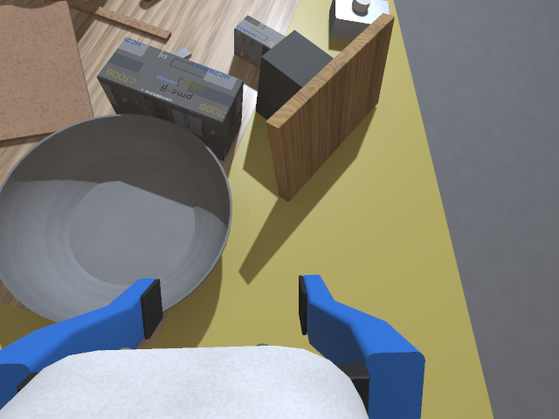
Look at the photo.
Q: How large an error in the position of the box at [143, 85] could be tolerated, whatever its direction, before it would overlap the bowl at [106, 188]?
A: roughly 0.005 m
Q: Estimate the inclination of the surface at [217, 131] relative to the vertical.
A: roughly 0°
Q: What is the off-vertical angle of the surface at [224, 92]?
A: roughly 90°
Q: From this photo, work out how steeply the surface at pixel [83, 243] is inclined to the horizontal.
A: roughly 0°
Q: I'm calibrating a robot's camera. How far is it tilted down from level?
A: roughly 68°
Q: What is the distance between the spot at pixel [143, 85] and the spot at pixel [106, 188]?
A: roughly 0.088 m
